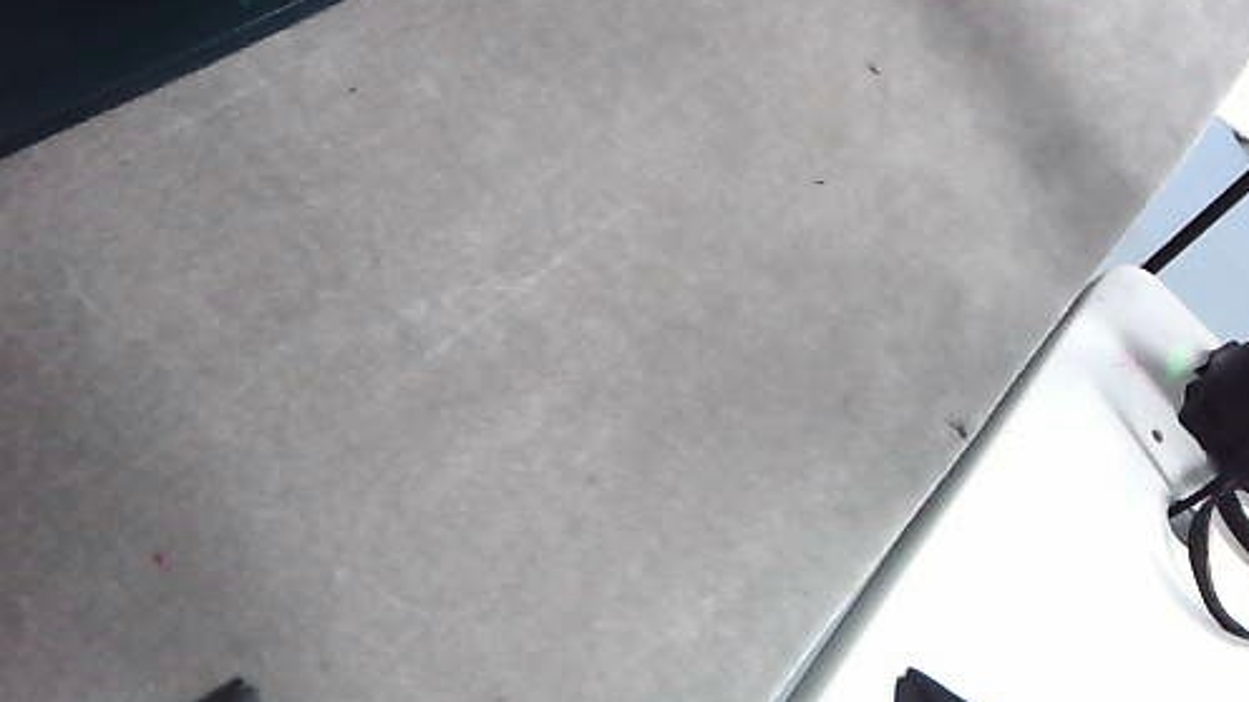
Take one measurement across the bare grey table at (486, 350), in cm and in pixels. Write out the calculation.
Actual size ~ 25.7 cm
Endpoints: (147, 99), (833, 608)
Apparent size = sqrt((833 - 147)**2 + (608 - 99)**2) = 854 px
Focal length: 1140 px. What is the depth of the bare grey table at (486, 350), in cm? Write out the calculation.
Distance = focal length * actual size / apparent size = 1140 * 25.7 / 854 = 34.3 cm
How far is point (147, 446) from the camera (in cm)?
29.2
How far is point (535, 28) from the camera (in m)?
0.403
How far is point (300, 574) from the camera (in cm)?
29.7
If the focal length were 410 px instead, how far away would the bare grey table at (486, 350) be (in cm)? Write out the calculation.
Distance = focal length * actual size / apparent size = 410 * 25.7 / 854 = 12.3 cm
